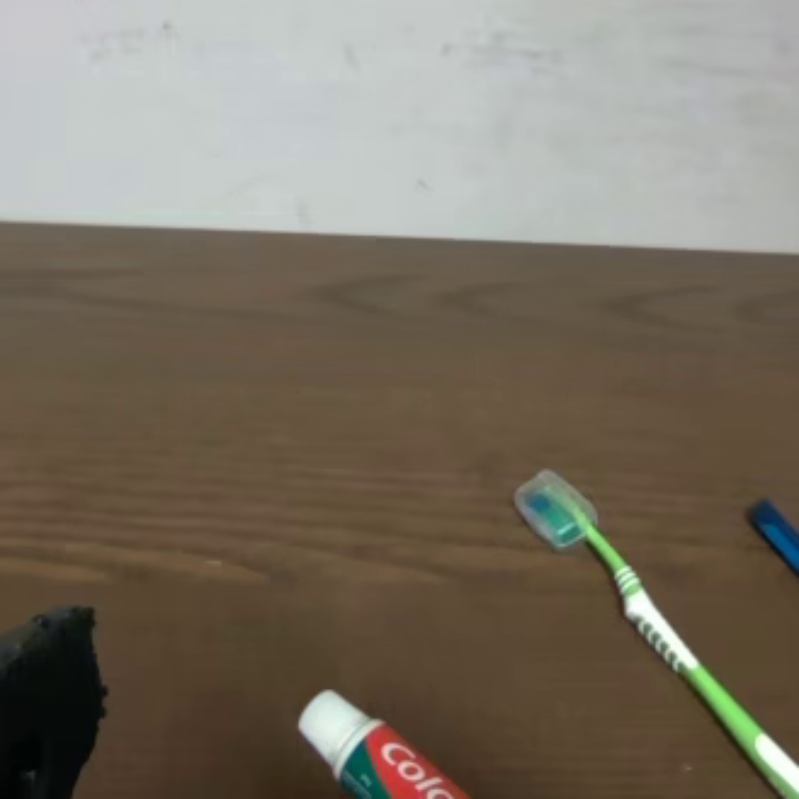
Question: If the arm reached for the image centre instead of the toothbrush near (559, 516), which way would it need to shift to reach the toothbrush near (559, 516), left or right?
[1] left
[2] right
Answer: 2

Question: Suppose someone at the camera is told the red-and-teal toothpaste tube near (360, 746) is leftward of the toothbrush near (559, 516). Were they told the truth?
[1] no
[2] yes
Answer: 2

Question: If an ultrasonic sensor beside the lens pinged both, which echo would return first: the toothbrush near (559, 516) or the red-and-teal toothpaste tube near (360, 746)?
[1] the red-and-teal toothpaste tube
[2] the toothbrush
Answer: 1

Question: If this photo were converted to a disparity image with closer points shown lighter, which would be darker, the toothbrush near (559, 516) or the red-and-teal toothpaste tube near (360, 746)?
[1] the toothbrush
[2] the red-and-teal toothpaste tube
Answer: 1

